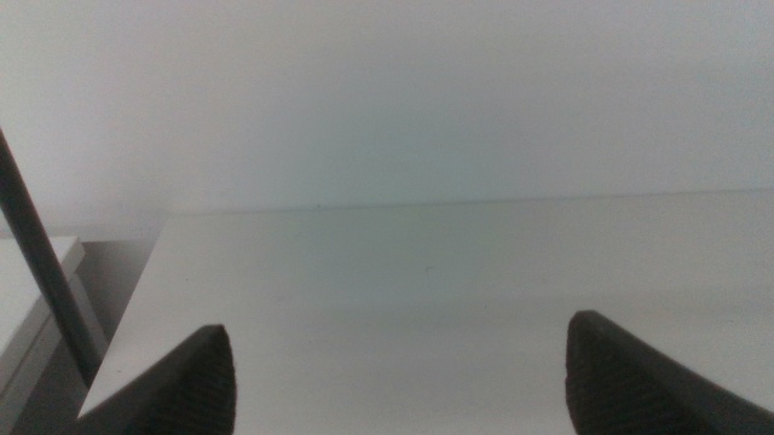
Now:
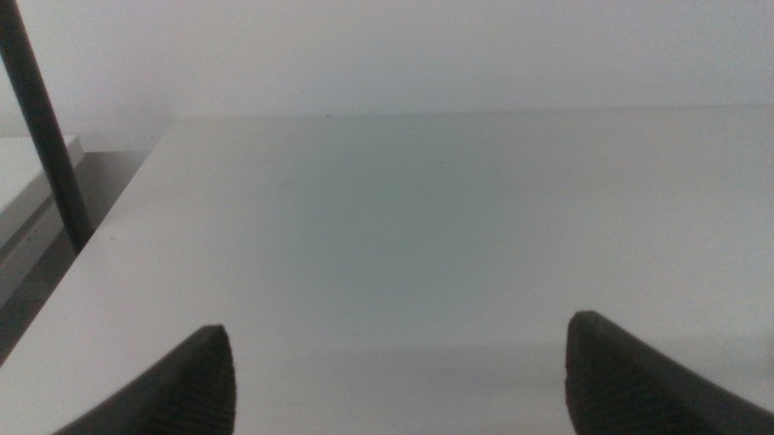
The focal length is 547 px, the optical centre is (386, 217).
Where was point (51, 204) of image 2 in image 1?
[51, 318]
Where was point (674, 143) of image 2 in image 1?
[650, 238]
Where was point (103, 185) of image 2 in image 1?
[103, 270]
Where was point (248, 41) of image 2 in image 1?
[242, 144]
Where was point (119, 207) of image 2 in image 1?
[123, 329]
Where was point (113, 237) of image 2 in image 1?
[119, 369]
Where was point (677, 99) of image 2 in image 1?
[654, 186]
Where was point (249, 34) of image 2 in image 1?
[243, 137]
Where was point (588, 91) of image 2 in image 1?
[569, 180]
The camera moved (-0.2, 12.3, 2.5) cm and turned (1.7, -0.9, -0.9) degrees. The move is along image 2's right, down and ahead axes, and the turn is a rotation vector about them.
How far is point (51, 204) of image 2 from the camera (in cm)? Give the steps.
In image 1: (51, 318)
Lens distortion: small
Without the rotation = (51, 318) rotated by (-1.7, 0.9, 0.9) degrees = (59, 329)
Disparity in y = 329 - 204 = 125 px
Pixels from centre = 329 - 217 = 112 px
Depth = (focal length · move down - pixels from centre · move ahead) / disparity = (547 · 12.3 - 112 · 2.5) / 125 = (6728.1 - 280) / 125 = 6448.1 / 125 = 51.6 cm
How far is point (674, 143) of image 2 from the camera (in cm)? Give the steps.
In image 1: (650, 238)
Lens distortion: small
Without the rotation = (650, 238) rotated by (-1.7, 0.9, 0.9) degrees = (661, 259)
Disparity in y = 259 - 143 = 116 px
Pixels from centre = 259 - 217 = 42 px
Depth = (focal length · move down - pixels from centre · move ahead) / disparity = (547 · 12.3 - 42 · 2.5) / 116 = (6728.1 - 105) / 116 = 6623.1 / 116 = 57.1 cm
